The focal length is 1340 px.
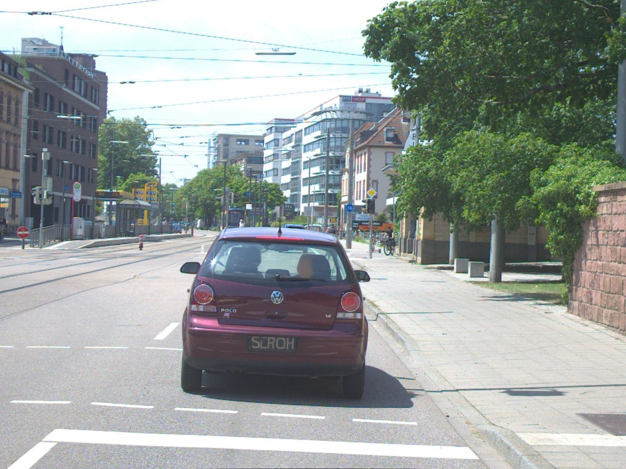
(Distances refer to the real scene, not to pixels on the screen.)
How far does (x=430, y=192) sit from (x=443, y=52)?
26237 mm

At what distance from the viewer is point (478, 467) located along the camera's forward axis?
8661 millimetres

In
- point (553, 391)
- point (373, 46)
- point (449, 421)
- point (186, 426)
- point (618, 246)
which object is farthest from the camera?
point (373, 46)

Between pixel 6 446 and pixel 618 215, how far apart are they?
1234 cm

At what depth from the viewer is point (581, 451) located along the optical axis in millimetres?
8831

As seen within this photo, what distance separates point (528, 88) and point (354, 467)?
20062 mm

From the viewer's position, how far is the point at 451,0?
24652 millimetres

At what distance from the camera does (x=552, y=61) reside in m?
26.8

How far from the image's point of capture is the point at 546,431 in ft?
32.4

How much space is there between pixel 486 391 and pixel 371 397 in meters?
1.98

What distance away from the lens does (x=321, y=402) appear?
37.5 feet

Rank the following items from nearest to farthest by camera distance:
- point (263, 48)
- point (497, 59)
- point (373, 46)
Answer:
1. point (497, 59)
2. point (373, 46)
3. point (263, 48)

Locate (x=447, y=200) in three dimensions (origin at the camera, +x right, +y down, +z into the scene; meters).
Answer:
(5.13, -1.29, 51.30)

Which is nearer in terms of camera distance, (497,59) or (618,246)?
(618,246)

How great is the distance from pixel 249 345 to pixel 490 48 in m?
15.9

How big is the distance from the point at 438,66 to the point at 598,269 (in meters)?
7.38

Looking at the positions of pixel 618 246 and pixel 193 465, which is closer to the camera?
pixel 193 465

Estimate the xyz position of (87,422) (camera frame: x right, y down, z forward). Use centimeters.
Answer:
(-167, 139, 992)

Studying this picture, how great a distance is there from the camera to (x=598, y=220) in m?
20.4

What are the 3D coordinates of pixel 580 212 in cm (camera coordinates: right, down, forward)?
(409, -34, 2054)

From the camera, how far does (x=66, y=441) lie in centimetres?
885

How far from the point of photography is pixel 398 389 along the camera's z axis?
42.0ft
